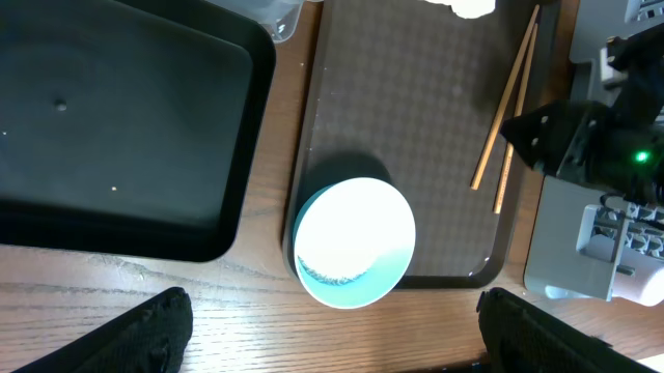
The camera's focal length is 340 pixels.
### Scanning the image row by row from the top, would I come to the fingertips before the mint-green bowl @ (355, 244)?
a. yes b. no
b. no

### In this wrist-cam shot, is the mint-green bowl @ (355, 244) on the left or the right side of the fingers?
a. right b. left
a. right

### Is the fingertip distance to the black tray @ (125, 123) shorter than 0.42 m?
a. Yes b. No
a. Yes

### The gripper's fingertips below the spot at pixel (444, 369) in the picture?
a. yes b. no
b. no

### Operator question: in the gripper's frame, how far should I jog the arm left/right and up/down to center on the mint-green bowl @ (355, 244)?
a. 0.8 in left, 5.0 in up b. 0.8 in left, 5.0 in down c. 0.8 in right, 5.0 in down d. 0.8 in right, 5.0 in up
c. 0.8 in right, 5.0 in down

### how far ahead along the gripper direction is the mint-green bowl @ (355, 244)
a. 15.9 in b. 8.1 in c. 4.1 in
b. 8.1 in

